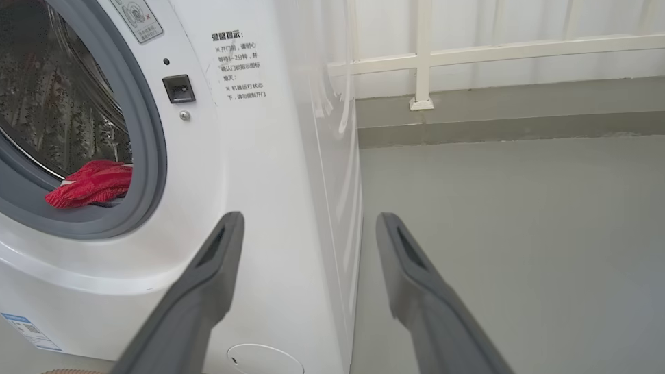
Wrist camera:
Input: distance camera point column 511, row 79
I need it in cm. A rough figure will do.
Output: 106 cm
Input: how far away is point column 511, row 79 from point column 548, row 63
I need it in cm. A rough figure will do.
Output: 10 cm
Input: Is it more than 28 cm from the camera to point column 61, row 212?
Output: yes
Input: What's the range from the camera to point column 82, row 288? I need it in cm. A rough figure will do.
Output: 40 cm
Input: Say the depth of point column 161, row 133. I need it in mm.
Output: 276 mm
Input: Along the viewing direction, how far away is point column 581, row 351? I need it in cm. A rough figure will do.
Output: 50 cm
